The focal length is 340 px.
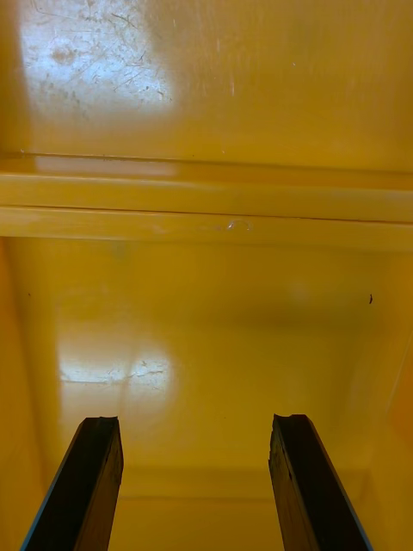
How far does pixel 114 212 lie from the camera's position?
160 millimetres

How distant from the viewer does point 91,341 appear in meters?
0.257

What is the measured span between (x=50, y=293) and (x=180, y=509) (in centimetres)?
23.5

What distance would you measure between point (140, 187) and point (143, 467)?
0.264 m

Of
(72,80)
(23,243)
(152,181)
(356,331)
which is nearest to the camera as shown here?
(152,181)

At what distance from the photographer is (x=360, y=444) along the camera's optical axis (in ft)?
0.979

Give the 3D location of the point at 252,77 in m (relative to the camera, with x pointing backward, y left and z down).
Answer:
(-0.197, -0.032, -0.112)

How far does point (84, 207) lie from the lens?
159 millimetres

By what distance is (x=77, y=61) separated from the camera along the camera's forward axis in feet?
0.633

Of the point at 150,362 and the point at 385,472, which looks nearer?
the point at 150,362

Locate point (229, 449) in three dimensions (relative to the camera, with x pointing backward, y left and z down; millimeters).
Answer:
(-297, -27, 161)

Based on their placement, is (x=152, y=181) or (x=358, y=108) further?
(x=358, y=108)

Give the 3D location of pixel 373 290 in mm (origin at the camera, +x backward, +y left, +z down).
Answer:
(-245, -128, 17)

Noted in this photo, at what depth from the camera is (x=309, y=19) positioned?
18.8cm

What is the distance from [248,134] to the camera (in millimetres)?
208

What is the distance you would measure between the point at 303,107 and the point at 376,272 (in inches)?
4.91

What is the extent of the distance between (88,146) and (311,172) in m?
0.139

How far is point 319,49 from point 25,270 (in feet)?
0.769

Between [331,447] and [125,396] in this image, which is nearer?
[125,396]

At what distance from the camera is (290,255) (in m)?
0.235

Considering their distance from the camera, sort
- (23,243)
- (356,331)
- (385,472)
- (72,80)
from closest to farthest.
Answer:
(72,80) → (23,243) → (356,331) → (385,472)

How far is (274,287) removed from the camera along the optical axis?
0.798 ft

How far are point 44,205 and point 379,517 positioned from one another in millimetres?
370
